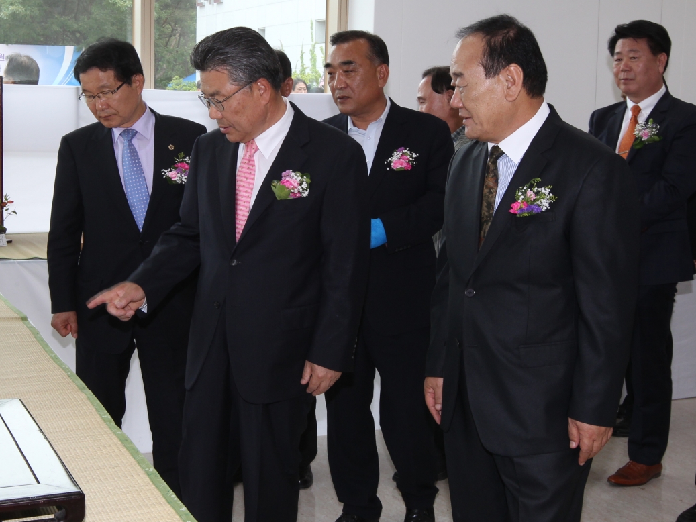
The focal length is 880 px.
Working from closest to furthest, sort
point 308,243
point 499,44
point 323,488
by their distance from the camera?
point 499,44 → point 308,243 → point 323,488

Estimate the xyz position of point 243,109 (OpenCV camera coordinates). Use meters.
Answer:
(-0.26, -0.37, 2.14)

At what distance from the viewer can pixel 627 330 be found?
6.28ft

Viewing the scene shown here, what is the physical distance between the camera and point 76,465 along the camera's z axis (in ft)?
4.92

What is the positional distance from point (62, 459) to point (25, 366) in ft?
1.99

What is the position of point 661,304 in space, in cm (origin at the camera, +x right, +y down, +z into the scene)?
(129, 18, 378)

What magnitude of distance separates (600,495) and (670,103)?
161 cm

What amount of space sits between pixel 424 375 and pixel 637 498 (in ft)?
4.07

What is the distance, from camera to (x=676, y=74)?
6.17 metres

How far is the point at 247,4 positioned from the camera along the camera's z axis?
535cm

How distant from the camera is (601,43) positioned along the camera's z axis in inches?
231

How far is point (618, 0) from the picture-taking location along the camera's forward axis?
5.87m

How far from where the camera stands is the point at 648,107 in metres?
3.71

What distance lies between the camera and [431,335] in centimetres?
225

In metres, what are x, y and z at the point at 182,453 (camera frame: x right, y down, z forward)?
(-0.44, 0.51, 2.32)

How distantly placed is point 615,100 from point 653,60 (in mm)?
2336

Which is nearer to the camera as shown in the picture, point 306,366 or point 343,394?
point 306,366

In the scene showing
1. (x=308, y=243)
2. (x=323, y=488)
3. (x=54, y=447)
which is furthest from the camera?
(x=323, y=488)

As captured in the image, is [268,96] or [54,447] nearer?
[54,447]

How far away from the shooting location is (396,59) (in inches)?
208

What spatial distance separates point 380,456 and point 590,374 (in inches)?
93.0

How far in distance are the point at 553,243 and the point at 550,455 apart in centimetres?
47

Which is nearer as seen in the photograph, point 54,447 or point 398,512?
point 54,447
